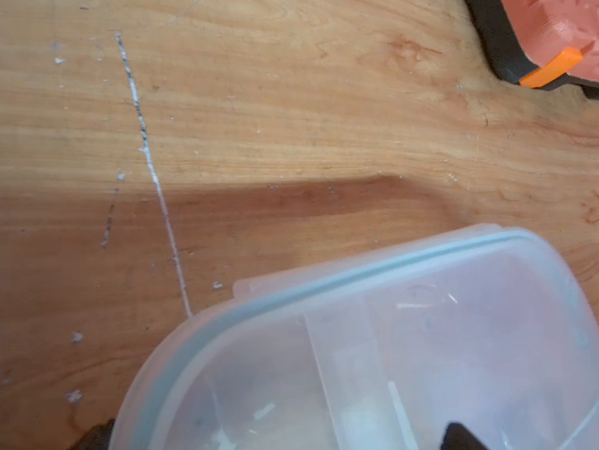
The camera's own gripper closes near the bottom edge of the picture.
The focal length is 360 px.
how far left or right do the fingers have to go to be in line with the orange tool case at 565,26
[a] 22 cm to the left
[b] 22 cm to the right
b
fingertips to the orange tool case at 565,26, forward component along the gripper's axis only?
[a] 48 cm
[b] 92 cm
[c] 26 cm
c
